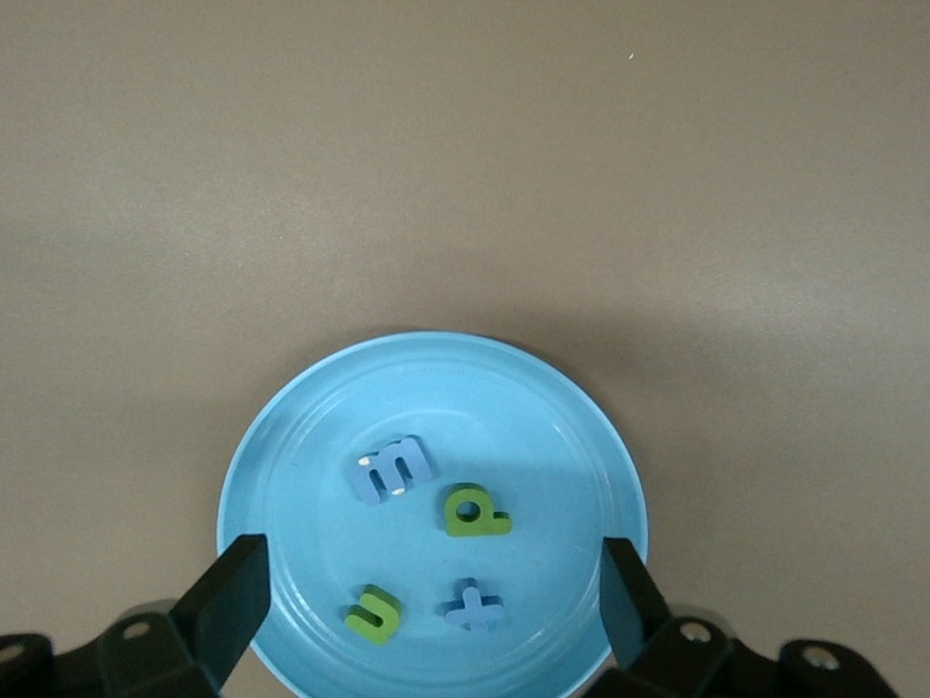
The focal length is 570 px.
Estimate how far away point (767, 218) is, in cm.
27.3
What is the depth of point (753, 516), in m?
0.290
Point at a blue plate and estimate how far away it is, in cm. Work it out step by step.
Location: (499, 420)
Edge pixels: (220, 514), (644, 514)
Size in pixels = 644 - 220 = 424 px
True size ~ 19.6 cm
Depth = focal length * true size / size in pixels = 570 * 19.6 / 424 = 26.3 cm
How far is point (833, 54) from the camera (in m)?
0.265
